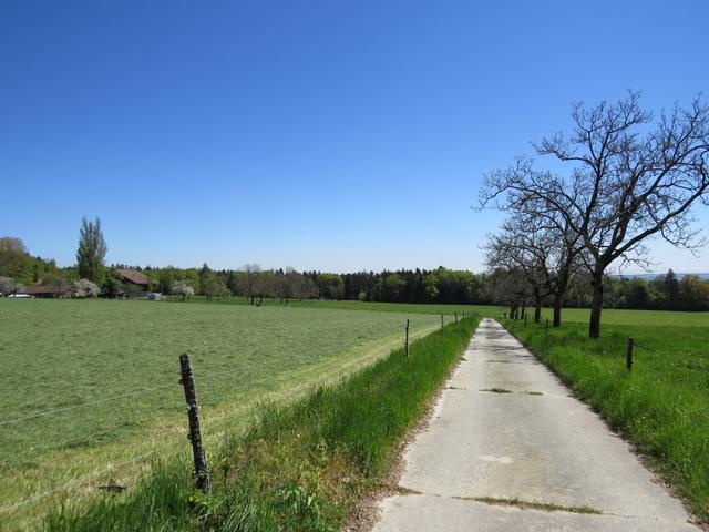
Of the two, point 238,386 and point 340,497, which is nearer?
point 340,497

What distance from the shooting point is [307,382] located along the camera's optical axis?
47.6 ft

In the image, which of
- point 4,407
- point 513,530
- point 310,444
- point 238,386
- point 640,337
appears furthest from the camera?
point 640,337

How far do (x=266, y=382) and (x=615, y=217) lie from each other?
19.9 m

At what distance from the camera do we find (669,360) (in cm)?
1669

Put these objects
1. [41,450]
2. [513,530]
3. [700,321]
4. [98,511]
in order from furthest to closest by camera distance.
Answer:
[700,321] > [41,450] > [513,530] > [98,511]

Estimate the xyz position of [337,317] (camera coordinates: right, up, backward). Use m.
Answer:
(-2.34, -7.01, -67.00)

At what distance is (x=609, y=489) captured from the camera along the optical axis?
5.75 metres

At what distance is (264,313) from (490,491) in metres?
69.7

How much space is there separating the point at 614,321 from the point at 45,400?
73.4m

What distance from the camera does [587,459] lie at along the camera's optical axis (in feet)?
22.6

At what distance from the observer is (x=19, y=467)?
23.0ft

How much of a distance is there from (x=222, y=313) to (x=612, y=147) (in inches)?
2135

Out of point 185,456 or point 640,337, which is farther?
point 640,337

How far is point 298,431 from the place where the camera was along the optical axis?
652cm

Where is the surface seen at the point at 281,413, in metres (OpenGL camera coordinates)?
(-1.12, -2.28, -7.59)

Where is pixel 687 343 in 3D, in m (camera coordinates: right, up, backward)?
(15.43, -3.57, -22.83)

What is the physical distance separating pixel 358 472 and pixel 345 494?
2.02 feet

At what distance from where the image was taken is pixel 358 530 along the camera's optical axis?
461 cm

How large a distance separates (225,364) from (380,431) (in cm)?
1341

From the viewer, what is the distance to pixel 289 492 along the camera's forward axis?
175 inches

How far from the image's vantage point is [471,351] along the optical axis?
23.0m

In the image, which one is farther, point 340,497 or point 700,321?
point 700,321
